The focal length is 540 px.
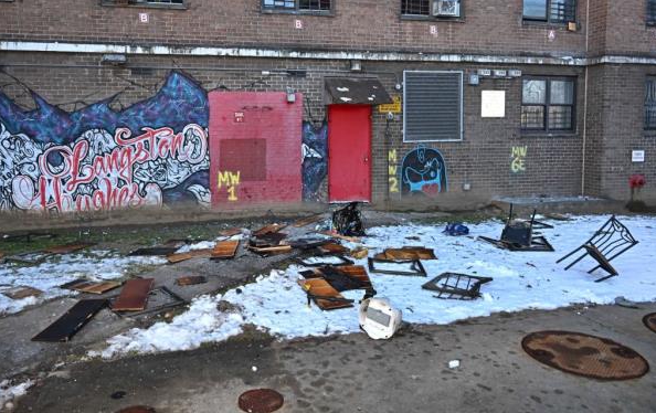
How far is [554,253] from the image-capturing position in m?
8.84

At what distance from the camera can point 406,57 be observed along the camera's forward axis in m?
12.4

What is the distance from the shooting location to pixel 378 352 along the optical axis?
16.5ft

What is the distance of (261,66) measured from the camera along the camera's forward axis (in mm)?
11648

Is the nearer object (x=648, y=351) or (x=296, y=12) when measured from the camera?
(x=648, y=351)

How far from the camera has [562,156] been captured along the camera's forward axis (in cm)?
1384

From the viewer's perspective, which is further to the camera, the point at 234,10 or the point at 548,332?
the point at 234,10

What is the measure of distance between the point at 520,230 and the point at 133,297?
6.22 meters

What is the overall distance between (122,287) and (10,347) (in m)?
1.78

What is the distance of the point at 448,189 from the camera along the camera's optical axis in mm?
12992

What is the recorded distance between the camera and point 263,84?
11711 millimetres

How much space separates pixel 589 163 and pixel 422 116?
4738 millimetres

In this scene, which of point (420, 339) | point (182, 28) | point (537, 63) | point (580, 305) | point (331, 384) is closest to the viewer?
point (331, 384)

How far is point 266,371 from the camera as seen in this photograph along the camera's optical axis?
466cm

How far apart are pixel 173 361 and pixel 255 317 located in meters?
1.17

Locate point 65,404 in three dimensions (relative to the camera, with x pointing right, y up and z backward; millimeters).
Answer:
(-1980, -1497, -4105)

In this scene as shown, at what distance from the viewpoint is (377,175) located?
1252cm

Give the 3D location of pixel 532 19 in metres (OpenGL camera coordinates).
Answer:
(5.05, 4.62, -13.41)

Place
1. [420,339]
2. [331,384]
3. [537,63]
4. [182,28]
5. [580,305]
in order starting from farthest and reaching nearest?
[537,63] > [182,28] > [580,305] > [420,339] > [331,384]

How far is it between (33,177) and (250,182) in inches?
167

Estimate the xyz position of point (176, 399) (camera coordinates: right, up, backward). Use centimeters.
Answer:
(-117, -148, -419)

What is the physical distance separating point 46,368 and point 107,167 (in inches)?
273

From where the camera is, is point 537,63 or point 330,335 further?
point 537,63
